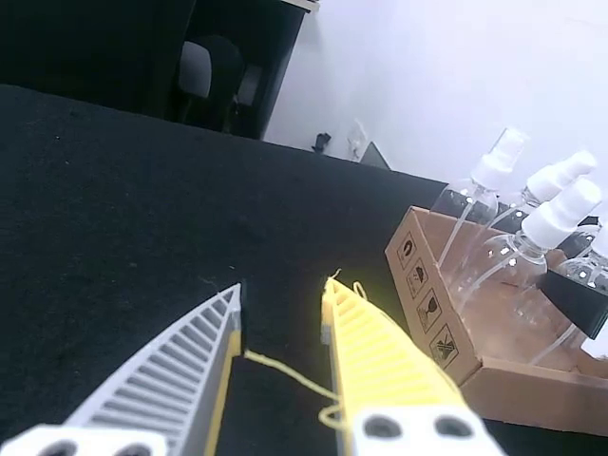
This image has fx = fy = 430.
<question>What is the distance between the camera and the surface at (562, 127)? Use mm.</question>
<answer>817 mm</answer>
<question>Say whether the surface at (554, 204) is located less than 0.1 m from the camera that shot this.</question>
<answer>nope</answer>
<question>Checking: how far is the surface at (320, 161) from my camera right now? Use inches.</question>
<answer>18.6 in</answer>
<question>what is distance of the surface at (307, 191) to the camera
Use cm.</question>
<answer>41.5 cm</answer>
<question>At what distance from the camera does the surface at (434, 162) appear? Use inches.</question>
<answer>46.6 in</answer>
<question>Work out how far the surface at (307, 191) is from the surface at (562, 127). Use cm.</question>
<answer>65.4 cm</answer>
